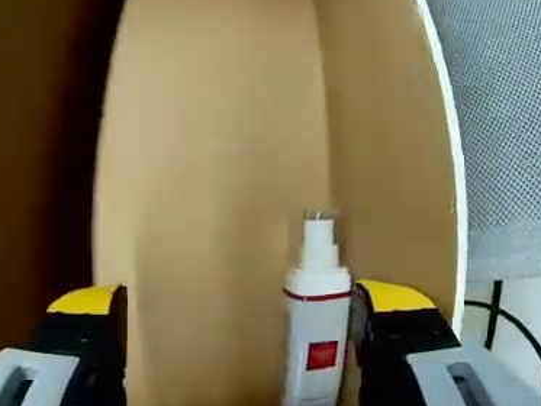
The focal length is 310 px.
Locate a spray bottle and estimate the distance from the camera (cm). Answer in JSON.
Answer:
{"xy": [314, 332], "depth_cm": 13.1}

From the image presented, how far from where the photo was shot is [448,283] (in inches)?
3.27

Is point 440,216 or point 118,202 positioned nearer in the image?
point 440,216

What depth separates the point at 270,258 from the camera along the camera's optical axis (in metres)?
0.156

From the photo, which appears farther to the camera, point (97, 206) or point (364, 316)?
point (97, 206)

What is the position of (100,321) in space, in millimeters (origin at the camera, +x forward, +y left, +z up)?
(80, 51, -39)

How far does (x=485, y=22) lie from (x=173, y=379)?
1.154 feet

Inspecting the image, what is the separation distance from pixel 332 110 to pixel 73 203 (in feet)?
0.479

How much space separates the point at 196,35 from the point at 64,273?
0.488 feet

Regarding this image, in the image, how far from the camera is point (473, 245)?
20.2cm

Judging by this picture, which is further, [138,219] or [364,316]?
[138,219]

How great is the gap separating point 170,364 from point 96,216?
0.283 ft

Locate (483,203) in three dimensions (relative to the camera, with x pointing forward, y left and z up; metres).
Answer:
(0.200, -0.168, -0.008)

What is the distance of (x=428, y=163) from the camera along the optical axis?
0.091 metres

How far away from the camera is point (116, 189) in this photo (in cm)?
13.8

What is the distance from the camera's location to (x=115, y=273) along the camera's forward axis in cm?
13.6

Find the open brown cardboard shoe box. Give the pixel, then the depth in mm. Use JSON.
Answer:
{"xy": [205, 97], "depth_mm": 151}

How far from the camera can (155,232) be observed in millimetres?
142

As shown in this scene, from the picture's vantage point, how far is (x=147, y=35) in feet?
0.473
